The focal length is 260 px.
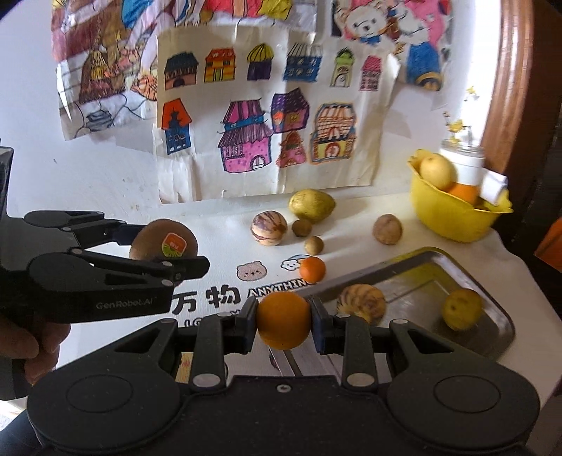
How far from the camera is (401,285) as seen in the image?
32.7 cm

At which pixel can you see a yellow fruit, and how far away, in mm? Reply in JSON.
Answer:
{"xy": [461, 309], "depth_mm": 240}

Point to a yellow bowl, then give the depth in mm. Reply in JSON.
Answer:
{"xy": [453, 218], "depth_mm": 352}

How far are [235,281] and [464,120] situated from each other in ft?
1.638

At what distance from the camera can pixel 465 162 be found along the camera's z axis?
32.9 centimetres

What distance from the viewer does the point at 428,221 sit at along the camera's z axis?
40.4 cm

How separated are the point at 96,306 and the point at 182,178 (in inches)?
11.40

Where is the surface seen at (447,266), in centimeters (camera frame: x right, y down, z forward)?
(25.1, 3.8, 34.7)

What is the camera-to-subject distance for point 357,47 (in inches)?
11.76

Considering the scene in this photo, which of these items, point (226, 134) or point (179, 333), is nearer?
point (179, 333)

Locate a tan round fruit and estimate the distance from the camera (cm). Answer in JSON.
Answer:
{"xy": [387, 229], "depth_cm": 37.3}

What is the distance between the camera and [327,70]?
32.0 centimetres

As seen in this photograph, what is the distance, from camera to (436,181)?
1.112ft

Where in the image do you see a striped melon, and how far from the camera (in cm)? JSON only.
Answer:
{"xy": [361, 301], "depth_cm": 25.0}

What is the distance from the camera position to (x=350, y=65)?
32.0 cm

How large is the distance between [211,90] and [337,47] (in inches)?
7.48

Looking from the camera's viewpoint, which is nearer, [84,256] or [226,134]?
[84,256]

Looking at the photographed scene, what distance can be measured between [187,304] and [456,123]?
538mm

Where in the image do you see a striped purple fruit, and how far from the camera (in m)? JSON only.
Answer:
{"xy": [268, 228], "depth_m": 0.349}

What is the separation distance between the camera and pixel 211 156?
1.188 feet

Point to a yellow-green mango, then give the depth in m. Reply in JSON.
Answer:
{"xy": [311, 205], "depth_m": 0.393}

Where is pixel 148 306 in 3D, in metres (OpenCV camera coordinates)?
(-0.076, 0.036, 0.129)

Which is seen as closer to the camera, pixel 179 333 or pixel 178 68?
pixel 179 333
